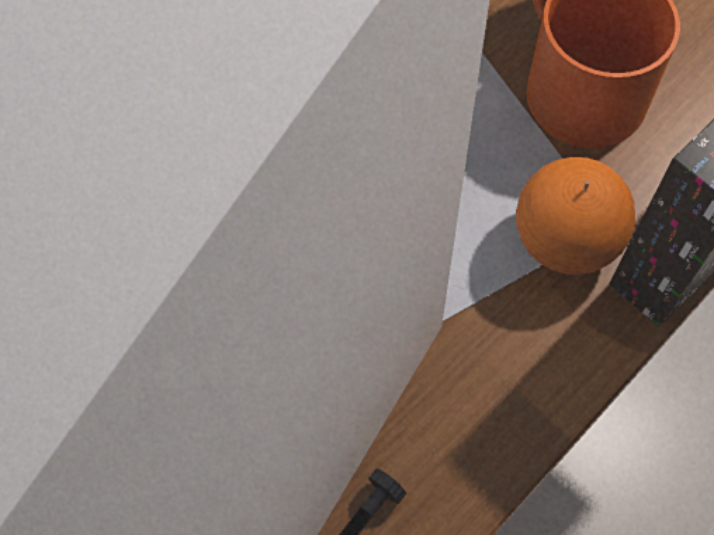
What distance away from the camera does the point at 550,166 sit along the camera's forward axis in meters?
0.66

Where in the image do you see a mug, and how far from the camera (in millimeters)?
(602, 38), 751 millimeters

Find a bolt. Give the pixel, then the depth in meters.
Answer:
[371, 504], 0.617 meters

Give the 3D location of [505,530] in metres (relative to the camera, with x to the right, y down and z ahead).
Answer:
(0.178, 0.316, 1.241)

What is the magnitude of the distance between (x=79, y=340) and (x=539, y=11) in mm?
586

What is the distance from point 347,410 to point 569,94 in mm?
290

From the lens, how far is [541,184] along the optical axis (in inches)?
25.55

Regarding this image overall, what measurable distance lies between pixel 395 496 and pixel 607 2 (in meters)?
0.37

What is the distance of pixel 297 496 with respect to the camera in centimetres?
50.3

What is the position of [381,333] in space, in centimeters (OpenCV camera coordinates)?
(1.2, 3.2, 49.7)

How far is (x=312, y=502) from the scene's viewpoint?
55.2cm

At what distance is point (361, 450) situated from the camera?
62.2 cm

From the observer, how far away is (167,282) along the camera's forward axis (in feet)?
0.78

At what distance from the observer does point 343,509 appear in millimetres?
633

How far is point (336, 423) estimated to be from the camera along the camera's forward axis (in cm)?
50.4

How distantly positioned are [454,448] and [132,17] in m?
0.43
